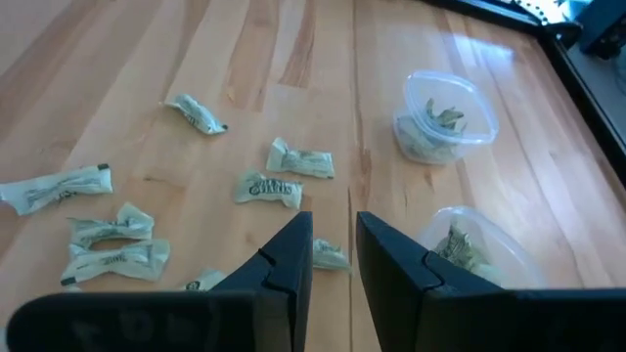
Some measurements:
Query: Depth to the surface at 44,158, please. Give it in millimetres. Answer in JSON.
Result: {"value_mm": 229}
Query: I need to know which is nearer the camera, the surface at 80,20 or the surface at 550,95. Answer in JSON.
Result: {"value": "surface at 80,20"}
Query: In this image, is the surface at 273,125 over 560 millimetres away from the camera? Answer in JSON.
Result: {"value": false}
Query: Measure how far the surface at 44,158 and the surface at 58,28 are from each other. Give it in millimetres. Answer in JSON.
Result: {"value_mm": 152}
